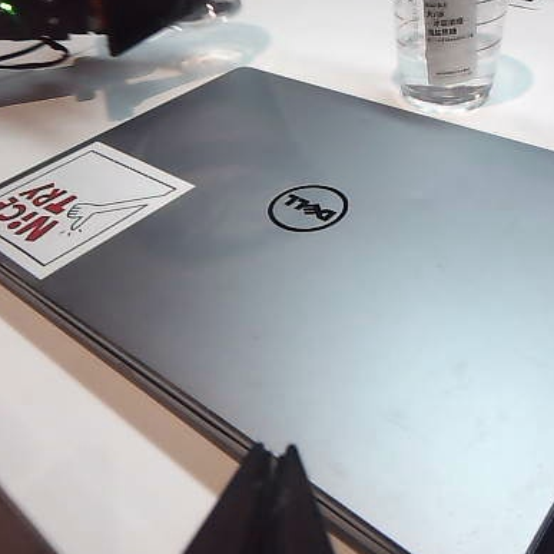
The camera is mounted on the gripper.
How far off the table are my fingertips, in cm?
11.8 centimeters.
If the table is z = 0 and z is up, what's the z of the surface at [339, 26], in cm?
0.0 centimeters.
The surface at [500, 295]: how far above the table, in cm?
2.0 centimeters.
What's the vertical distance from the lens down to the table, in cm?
20.4 centimeters.
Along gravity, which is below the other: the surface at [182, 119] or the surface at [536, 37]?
The surface at [536, 37].
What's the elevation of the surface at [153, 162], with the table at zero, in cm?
2.2 centimeters.
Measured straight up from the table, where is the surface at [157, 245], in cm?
2.1 centimeters.
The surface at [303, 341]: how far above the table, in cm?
2.0 centimeters.
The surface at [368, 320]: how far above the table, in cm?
2.0 centimeters.
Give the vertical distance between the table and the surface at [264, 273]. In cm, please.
2.1 centimeters.
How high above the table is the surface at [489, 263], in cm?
2.1 centimeters.
